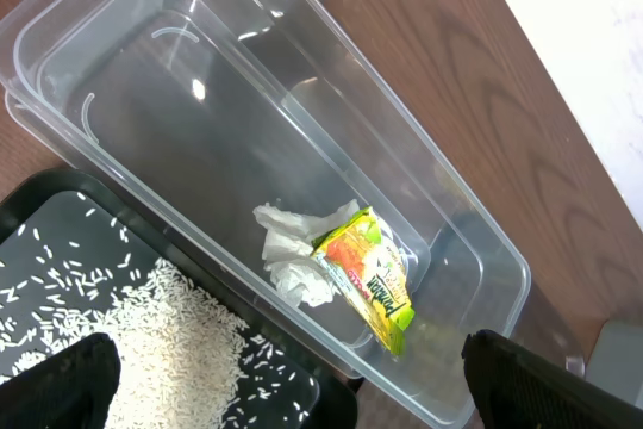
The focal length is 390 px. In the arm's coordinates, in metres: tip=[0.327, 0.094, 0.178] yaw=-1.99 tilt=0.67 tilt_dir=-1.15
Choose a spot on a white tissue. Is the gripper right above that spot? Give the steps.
White tissue: at (298, 274)
Where the gripper would land: (157, 269)
Gap right in the picture ≈ 0.085 m
Gap up in the picture ≈ -0.002 m
Picture right, in the arm's axes = (cos(yaw), sin(yaw)) = (cos(-1.99), sin(-1.99)) = (-0.407, -0.913)
Picture up, in the arm's axes = (-sin(yaw), cos(yaw)) = (0.913, -0.407)
Move = gap right × picture right + gap up × picture up = 0.085 × (-0.407, -0.913) + (-0.002) × (0.913, -0.407) = (-0.036, -0.077) m
Goal = tip + move = (0.327, 0.094) + (-0.036, -0.077) = (0.291, 0.017) m
Distance to move = √((-0.036)² + (-0.077)²) = 0.085 m
Lined up (within 0.02 m)? 0.085 ≥ 0.02, so no
